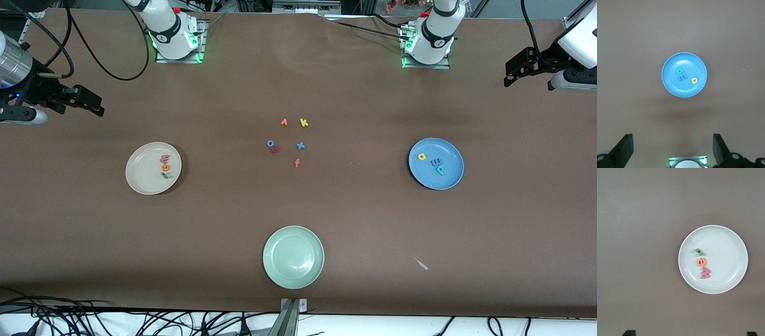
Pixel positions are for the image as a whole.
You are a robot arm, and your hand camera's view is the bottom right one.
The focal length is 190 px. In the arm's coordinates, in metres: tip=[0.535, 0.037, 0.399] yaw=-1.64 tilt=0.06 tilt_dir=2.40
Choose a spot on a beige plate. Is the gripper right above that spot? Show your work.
Beige plate: pixel (728, 257)
Spot straight below the gripper: (704, 266)
Offset right in the picture ≈ 0.071 m
Offset up in the picture ≈ 0.024 m
Picture right, in the arm's axes = (cos(yaw), sin(yaw)) = (cos(-1.64), sin(-1.64)) = (-0.069, -0.998)
Picture up, in the arm's axes = (-sin(yaw), cos(yaw)) = (0.998, -0.069)
Move = offset right × picture right + offset up × picture up = 0.071 × (-0.069, -0.998) + 0.024 × (0.998, -0.069) = (0.019, -0.073) m
New position = tip + move = (0.535, 0.037) + (0.019, -0.073) = (0.554, -0.036) m
Length of the move = √(0.019² + (-0.073)²) = 0.075 m
Lined up (within 0.02 m)? 0.075 ≥ 0.02, so no
